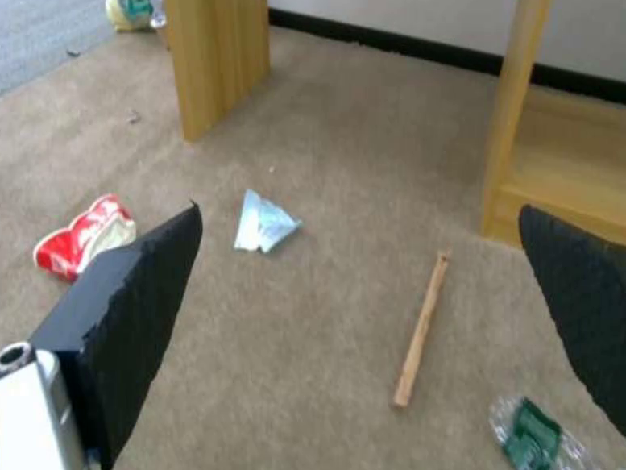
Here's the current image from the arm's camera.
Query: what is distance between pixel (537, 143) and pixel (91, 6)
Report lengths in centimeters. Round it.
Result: Looks like 162 centimeters.
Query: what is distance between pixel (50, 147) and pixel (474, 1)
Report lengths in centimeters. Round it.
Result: Looks like 117 centimeters.
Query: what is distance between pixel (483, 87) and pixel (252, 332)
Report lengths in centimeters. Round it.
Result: Looks like 91 centimeters.
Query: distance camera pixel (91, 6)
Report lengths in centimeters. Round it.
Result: That's 154 centimeters.
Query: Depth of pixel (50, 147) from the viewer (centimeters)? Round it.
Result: The camera is 91 centimeters from pixel (50, 147).
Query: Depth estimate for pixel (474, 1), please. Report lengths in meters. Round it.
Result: 1.12 meters from the camera.
